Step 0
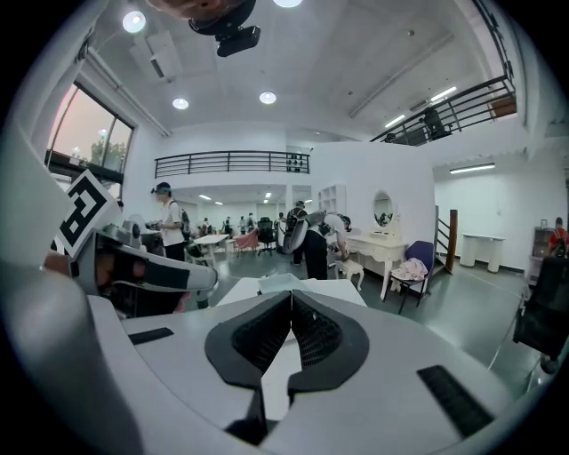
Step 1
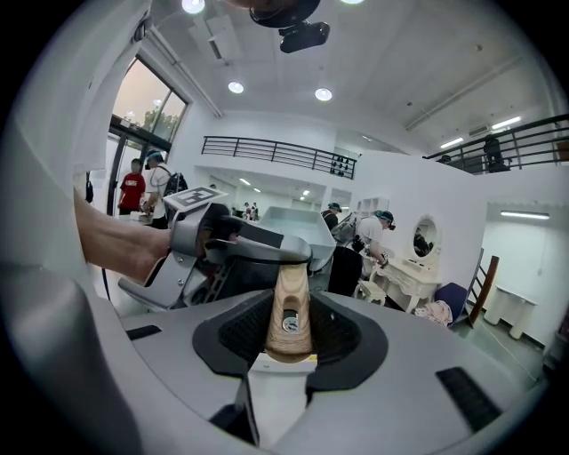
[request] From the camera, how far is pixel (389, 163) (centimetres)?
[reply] Roughly 250cm.
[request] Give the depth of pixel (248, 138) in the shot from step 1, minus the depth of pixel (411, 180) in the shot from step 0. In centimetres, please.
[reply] 301cm.
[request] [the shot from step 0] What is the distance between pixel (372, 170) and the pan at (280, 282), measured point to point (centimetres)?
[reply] Roughly 252cm.
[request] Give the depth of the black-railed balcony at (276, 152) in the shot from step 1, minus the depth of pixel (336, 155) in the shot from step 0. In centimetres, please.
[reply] 126cm.
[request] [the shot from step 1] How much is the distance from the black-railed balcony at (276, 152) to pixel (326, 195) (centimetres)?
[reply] Roughly 238cm.
